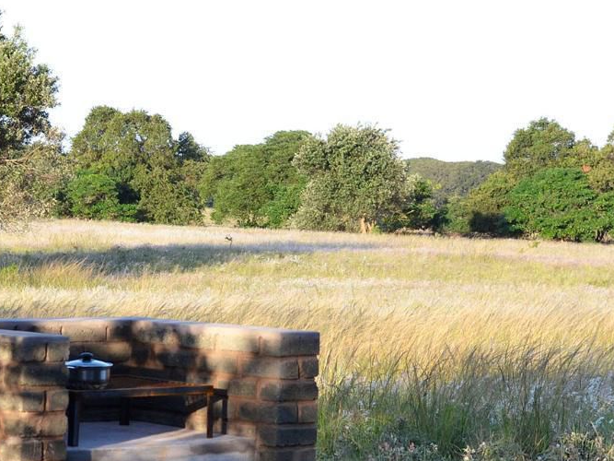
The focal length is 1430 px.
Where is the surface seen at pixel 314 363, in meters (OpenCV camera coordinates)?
(0.03, 0.57, 6.10)

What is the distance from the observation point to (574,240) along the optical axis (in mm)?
79548

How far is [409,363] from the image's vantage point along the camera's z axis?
538 inches

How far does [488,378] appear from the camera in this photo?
41.3 feet

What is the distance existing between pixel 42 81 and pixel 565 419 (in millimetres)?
16982

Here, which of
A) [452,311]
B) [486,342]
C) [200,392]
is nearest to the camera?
[200,392]

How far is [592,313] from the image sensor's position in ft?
58.7

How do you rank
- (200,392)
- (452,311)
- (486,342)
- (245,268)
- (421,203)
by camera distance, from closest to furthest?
1. (200,392)
2. (486,342)
3. (452,311)
4. (245,268)
5. (421,203)

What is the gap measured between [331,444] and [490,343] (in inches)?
161

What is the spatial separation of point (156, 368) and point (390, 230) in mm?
65772

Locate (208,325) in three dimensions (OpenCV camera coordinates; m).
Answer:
(-0.44, 0.43, 6.35)

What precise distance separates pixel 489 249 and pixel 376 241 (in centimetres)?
608

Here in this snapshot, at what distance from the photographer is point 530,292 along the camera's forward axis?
25.3m

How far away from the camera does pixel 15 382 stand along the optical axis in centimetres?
526

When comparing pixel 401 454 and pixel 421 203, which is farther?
pixel 421 203

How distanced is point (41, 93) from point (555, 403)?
1646 centimetres

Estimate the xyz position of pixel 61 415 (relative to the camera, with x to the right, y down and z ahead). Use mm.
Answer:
(-924, 694, 5325)

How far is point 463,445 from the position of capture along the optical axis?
11013 millimetres

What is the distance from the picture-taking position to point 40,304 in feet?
58.7

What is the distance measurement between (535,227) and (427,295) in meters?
57.1

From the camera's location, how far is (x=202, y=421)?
630 centimetres

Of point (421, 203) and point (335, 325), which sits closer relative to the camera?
point (335, 325)

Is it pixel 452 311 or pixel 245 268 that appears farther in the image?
pixel 245 268
